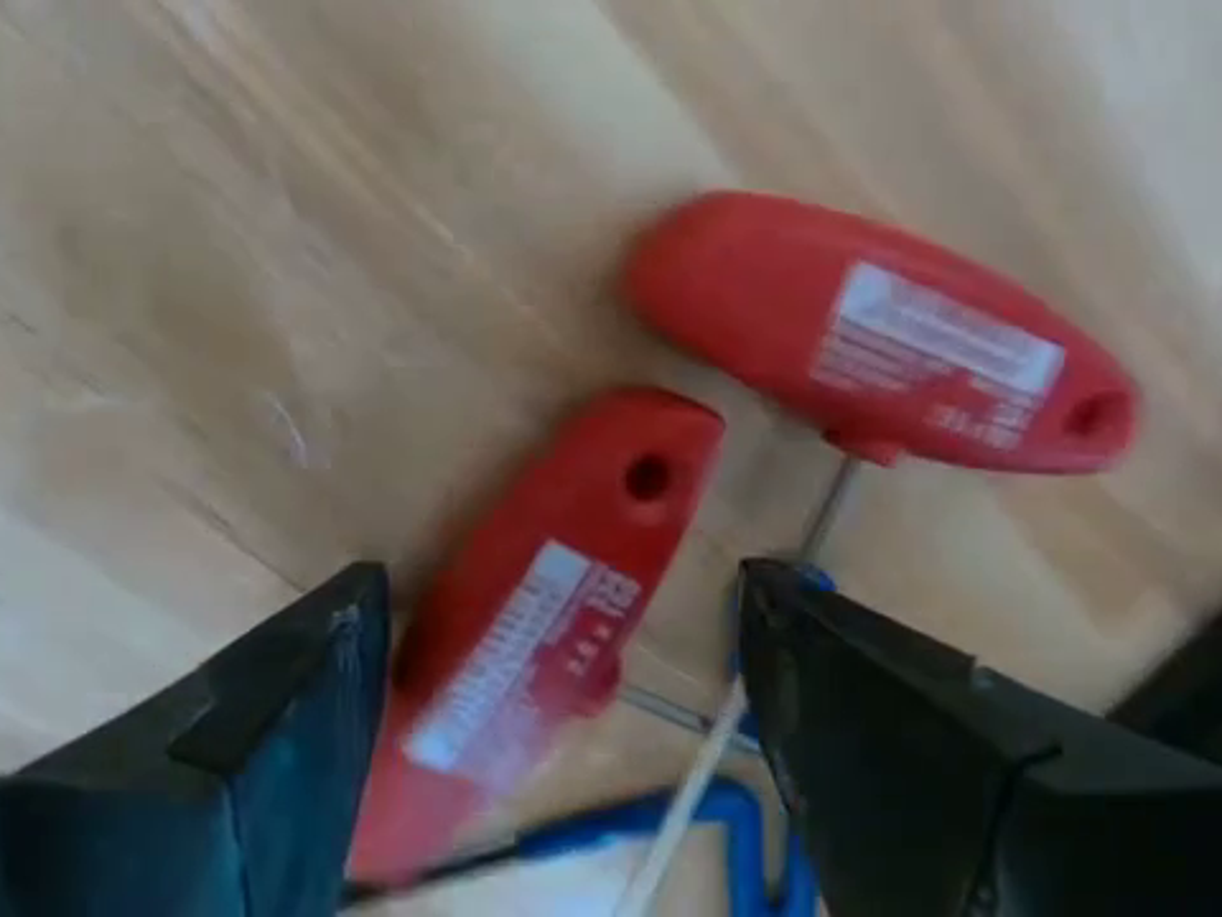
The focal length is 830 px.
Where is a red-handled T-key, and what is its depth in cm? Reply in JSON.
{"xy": [859, 322], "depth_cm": 9.9}
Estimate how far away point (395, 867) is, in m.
0.118
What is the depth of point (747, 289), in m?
0.099
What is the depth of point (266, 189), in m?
0.093
